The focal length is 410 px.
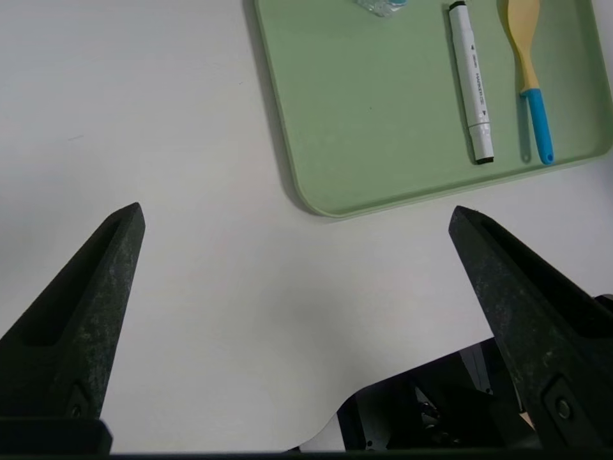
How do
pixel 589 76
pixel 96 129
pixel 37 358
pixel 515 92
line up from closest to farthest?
pixel 37 358 → pixel 96 129 → pixel 515 92 → pixel 589 76

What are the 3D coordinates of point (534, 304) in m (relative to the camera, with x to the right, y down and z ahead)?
(0.047, 0.015, 0.090)

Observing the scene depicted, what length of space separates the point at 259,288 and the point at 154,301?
0.078m

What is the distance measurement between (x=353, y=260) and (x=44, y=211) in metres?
0.234

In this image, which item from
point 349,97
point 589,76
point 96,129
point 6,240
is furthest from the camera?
point 589,76

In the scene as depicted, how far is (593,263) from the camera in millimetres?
459

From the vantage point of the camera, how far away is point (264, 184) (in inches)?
12.66

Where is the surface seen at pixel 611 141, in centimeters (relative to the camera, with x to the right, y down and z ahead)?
(32.5, -9.5, 47.2)

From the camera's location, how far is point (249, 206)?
0.316 metres

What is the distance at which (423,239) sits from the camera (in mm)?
377

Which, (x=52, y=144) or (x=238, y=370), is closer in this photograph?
(x=52, y=144)

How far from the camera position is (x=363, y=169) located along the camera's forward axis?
0.355 meters

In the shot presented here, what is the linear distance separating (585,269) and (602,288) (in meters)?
0.030

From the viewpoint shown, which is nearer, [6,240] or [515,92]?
[6,240]

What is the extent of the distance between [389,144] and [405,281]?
0.120 metres

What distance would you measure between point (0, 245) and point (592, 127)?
1.858 ft

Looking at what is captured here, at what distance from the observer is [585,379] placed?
77 millimetres

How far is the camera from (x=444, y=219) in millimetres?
387

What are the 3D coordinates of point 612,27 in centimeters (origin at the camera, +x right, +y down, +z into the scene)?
(34.4, -22.9, 50.0)

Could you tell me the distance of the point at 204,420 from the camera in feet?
0.954

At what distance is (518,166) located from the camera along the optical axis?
1.395 ft

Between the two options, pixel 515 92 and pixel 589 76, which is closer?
pixel 515 92

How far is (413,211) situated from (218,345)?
20.3 cm
